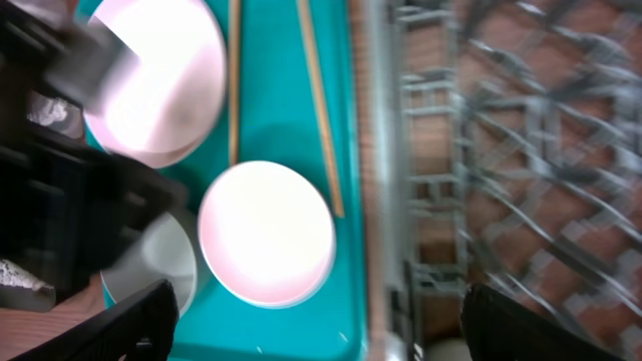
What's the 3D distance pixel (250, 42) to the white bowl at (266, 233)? about 181 mm
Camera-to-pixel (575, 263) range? about 238 mm
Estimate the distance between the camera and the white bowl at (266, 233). about 303 mm
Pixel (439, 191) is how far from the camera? about 263 mm
